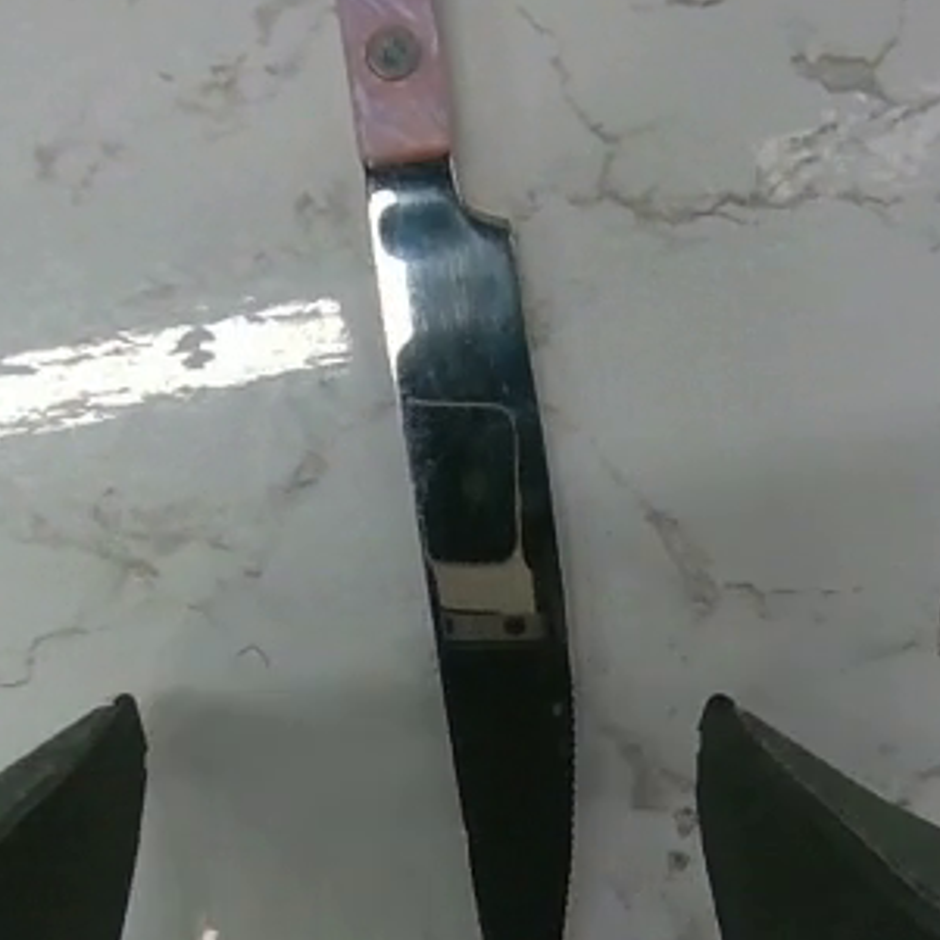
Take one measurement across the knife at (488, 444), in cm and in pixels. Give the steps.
Actual size ~ 1.7 cm
Opposite edges: (410, 457), (540, 437)
Apparent size = sqrt((540 - 410)**2 + (457 - 437)**2) = 132 px
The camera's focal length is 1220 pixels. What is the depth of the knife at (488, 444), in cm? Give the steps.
Distance from the camera = focal length * actual size / apparent size = 1220 * 1.7 / 132 = 15.7 cm
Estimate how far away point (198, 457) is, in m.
0.157
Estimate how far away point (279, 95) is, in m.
0.155
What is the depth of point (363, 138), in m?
0.154
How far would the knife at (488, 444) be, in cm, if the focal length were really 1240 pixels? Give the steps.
Distance from the camera = focal length * actual size / apparent size = 1240 * 1.7 / 132 = 16.0 cm
